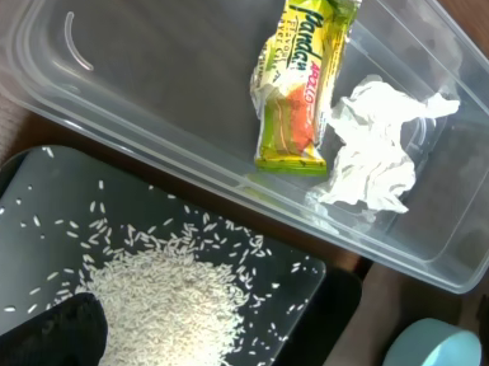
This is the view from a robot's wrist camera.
lateral and vertical gripper move to the snack wrapper @ [295, 73]: Right: 0.4 cm, up: 1.3 cm
jaw tip to the black tray @ [45, 186] distance: 20.1 cm
fingertips to the snack wrapper @ [295, 73] along approach axis: 17.9 cm
